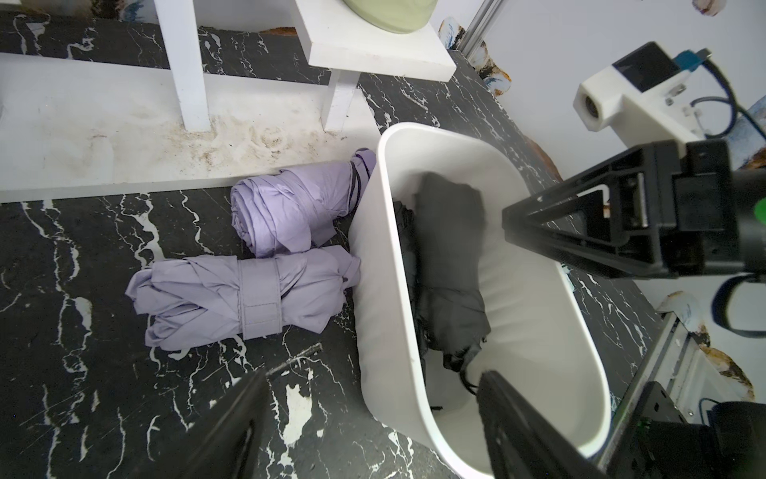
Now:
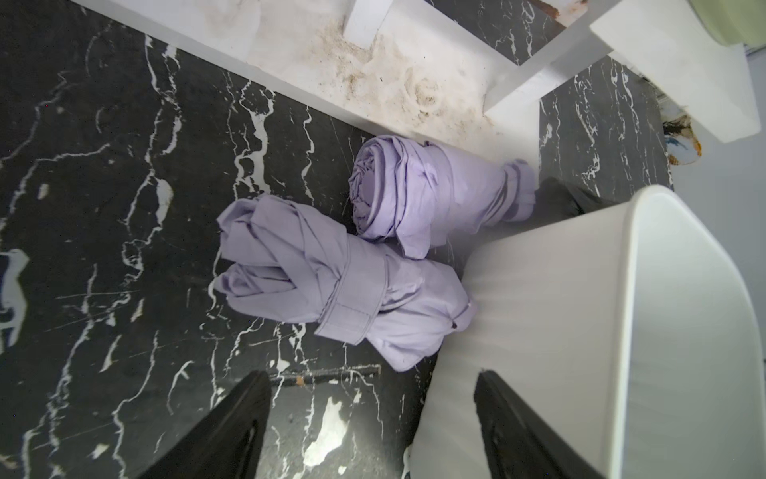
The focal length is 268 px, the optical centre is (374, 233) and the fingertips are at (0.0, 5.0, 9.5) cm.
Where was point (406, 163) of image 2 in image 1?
[258, 192]
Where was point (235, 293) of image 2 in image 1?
[163, 337]
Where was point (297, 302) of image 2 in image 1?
[213, 320]
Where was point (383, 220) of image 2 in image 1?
[261, 236]
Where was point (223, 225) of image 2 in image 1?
[130, 294]
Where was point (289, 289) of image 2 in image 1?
[202, 313]
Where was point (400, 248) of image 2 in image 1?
[287, 250]
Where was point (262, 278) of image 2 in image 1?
[177, 315]
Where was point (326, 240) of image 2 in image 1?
[216, 267]
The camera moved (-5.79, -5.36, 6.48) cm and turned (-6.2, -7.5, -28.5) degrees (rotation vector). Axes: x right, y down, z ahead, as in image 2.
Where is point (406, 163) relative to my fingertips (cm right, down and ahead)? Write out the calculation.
Match in image 1: (258, 192)
Lens distortion: small
With the camera's turn undone = (258, 192) rotated by (6.2, 7.5, 28.5) degrees = (333, 123)
Parallax in x = 333 - 406 = -73 px
Pixels from centre = 333 - 374 = -41 px
Depth = (focal length * move right - pixels from centre * move ahead) / parallax = (268 * (-5.79) - (-41) * 6.48) / (-73) = (-1551.72 - (-265.68)) / (-73) = -1286.04 / (-73) = 17.6 cm
Right of the camera: about 2.1 cm
Down from the camera: about -4.3 cm
From the fingertips = (right, down, depth) - fingertips = (2.1, -4.3, 17.6) - (0.0, 5.0, 9.5) = (2.1, -9.3, 8.1) cm
Between the fingers? no
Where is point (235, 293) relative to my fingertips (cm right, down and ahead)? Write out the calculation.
Match in image 1: (163, 337)
Lens distortion: small
With the camera's turn undone = (163, 337) rotated by (6.2, 7.5, 28.5) degrees = (202, 206)
Parallax in y = 206 - 293 = -87 px
Pixels from centre = 206 - 233 = -27 px
Depth = (focal length * move down - pixels from centre * move ahead) / parallax = (268 * (-5.36) - (-27) * 6.48) / (-87) = (-1436.48 - (-174.96)) / (-87) = -1261.52 / (-87) = 14.5 cm
Right of the camera = (x - centre x) * depth / focal length = (235 - 374) * 14.5 / 268 = -7.5 cm
Down from the camera = (y - centre y) * depth / focal length = (293 - 233) * 14.5 / 268 = 3.2 cm
From the fingertips = (right, down, depth) - fingertips = (-7.5, 3.2, 14.5) - (0.0, 5.0, 9.5) = (-7.5, -1.8, 5.0) cm
Between the fingers? no
